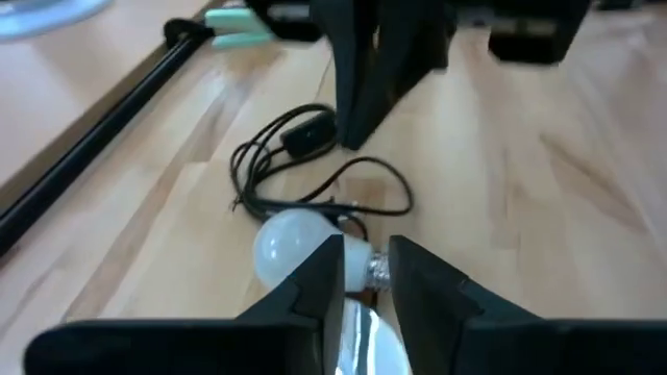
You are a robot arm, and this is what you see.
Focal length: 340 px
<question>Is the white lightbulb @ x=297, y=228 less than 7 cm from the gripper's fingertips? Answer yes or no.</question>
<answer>no</answer>
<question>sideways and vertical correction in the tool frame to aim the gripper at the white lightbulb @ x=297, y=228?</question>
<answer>left 3.5 cm, then down 4.0 cm</answer>
